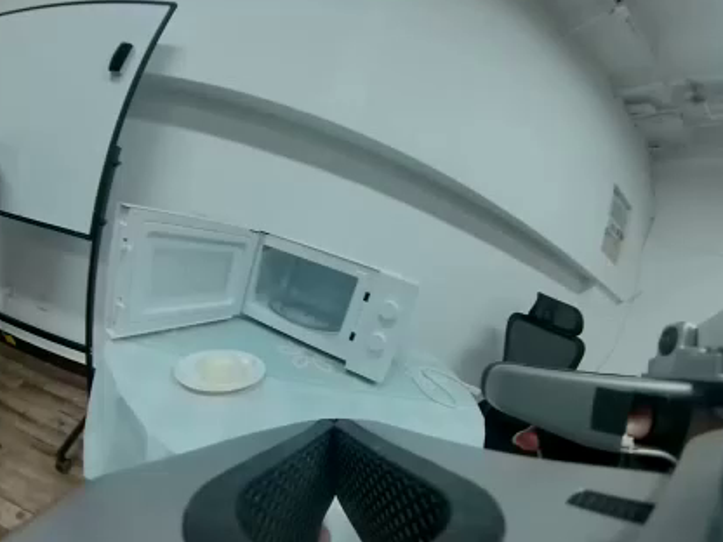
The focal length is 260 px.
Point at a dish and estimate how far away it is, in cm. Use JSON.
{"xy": [219, 369], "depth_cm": 44.6}
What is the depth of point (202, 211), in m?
1.03
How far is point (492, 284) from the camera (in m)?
1.40
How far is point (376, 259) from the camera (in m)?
1.23
